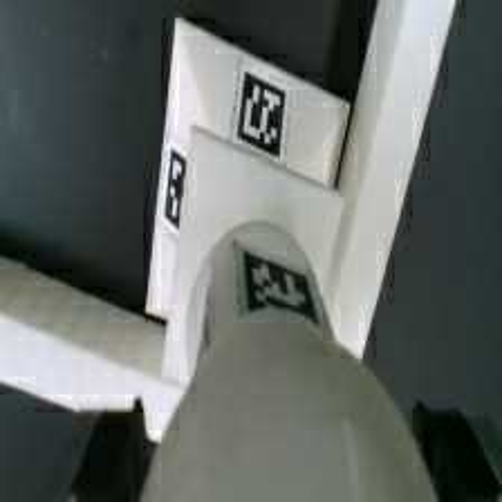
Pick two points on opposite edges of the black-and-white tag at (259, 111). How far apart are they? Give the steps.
True size ≈ 2.5 cm
Edges: (234, 110), (287, 113)
Size in pixels = √((287 − 234)² + (113 − 110)²) = 53 px
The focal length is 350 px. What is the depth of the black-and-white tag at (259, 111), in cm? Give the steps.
Distance from the camera = focal length × true size / size in pixels = 350 × 2.5 / 53 = 16.5 cm
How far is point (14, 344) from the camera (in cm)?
15.8
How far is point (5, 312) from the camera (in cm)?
15.7
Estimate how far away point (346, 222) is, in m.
0.163
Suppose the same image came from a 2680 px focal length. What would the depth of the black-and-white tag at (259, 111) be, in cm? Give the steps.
Distance from the camera = focal length × true size / size in pixels = 2680 × 2.5 / 53 = 126.4 cm
